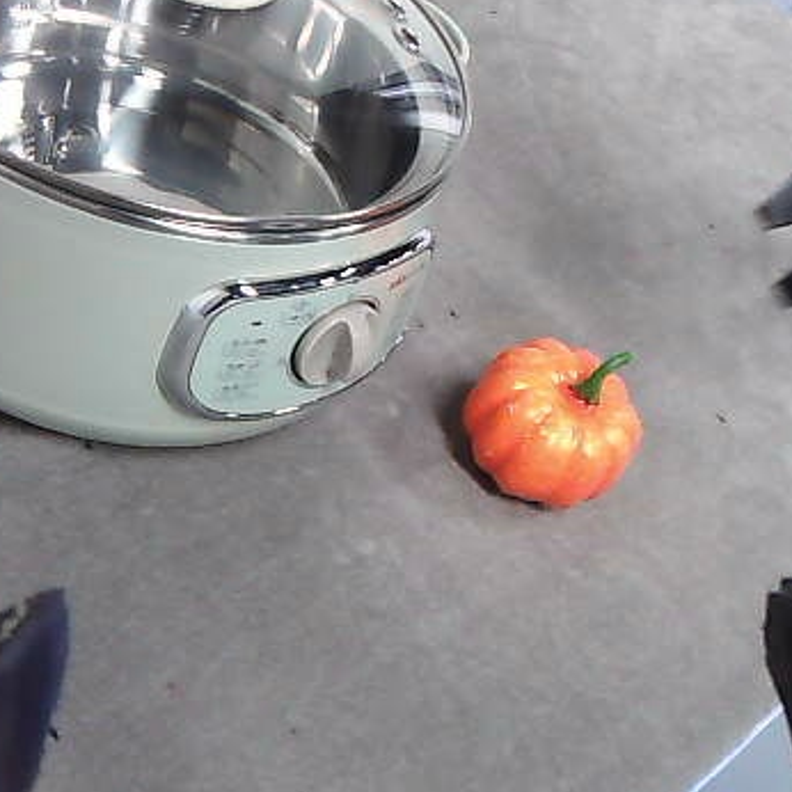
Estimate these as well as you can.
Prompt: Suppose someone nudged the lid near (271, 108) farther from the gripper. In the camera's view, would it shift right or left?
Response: Left

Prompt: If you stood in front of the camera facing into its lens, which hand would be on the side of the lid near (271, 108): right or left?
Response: Right

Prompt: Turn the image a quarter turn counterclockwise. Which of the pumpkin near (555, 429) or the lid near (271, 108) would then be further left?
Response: The lid

